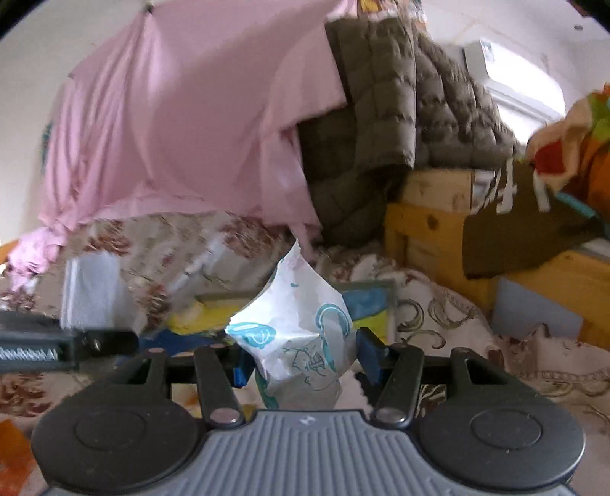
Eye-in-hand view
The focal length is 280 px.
**Question:** The surface at (x=238, y=232) is how far from the camera? I need it in centimeters. Answer in a sentence.
**Answer:** The camera is separated from the surface at (x=238, y=232) by 60.3cm.

**Question:** The surface at (x=372, y=61) is how far from the camera? I need it in centimeters. Answer in a sentence.
**Answer:** The camera is separated from the surface at (x=372, y=61) by 48.2cm.

**Question:** The surface at (x=174, y=277) is how far from the camera? I need it in centimeters. Answer in a sentence.
**Answer:** The camera is separated from the surface at (x=174, y=277) by 49.4cm.

**Question:** The surface at (x=348, y=154) is how far from the camera? I need it in centimeters. Answer in a sentence.
**Answer:** The camera is separated from the surface at (x=348, y=154) by 62.2cm.

**Question:** The surface at (x=387, y=36) is how far from the camera? I need it in centimeters. Answer in a sentence.
**Answer:** The camera is separated from the surface at (x=387, y=36) by 47.5cm.

